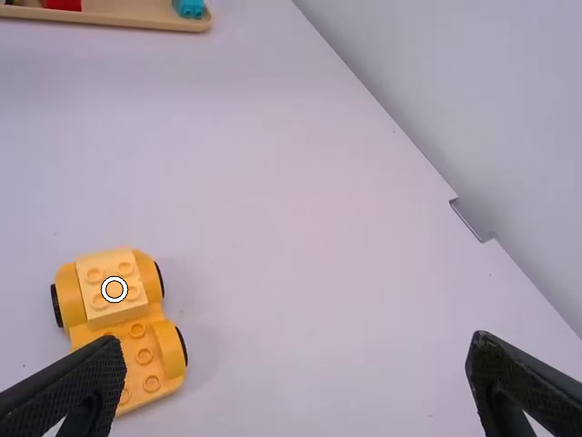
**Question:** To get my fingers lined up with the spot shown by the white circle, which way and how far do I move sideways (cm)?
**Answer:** left: 10.2 centimetres

